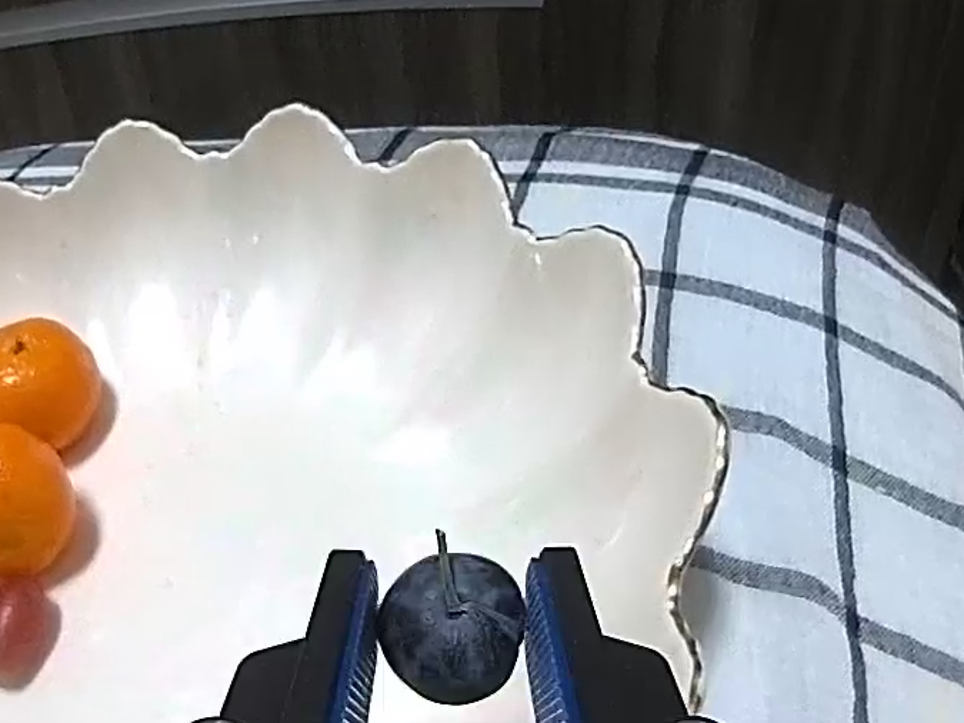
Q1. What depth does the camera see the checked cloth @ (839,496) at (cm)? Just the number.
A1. 23

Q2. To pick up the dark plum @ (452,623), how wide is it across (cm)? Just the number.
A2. 2

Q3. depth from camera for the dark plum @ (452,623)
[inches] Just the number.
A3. 4

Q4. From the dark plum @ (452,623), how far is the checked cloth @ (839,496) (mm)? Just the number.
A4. 168

